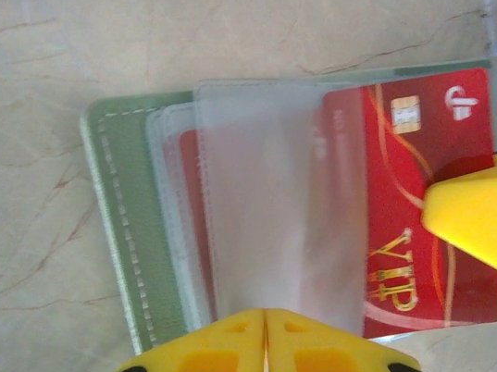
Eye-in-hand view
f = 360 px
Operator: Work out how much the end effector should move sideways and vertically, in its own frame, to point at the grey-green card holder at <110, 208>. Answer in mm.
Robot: You'd move 37 mm left and 30 mm up.
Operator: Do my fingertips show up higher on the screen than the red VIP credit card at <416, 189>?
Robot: No.
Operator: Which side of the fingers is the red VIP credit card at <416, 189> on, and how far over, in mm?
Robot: Probably 49 mm right.
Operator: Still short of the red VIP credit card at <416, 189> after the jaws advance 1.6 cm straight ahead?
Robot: yes
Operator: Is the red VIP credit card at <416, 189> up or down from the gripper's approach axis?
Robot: It's up in the gripper's frame.
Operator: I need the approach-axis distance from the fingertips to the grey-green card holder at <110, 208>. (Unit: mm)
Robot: About 8 mm.
